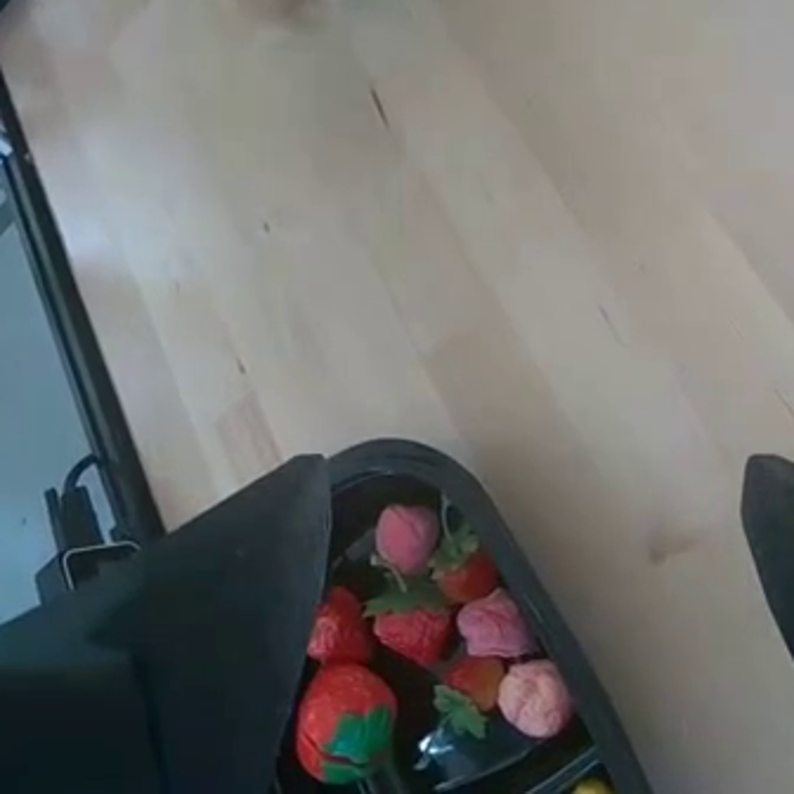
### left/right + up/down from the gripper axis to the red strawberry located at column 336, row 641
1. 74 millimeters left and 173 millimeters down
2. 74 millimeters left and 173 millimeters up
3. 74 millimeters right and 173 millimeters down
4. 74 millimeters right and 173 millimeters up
1. 74 millimeters left and 173 millimeters down

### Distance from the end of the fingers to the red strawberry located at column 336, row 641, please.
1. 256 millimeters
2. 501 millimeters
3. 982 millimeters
1. 256 millimeters

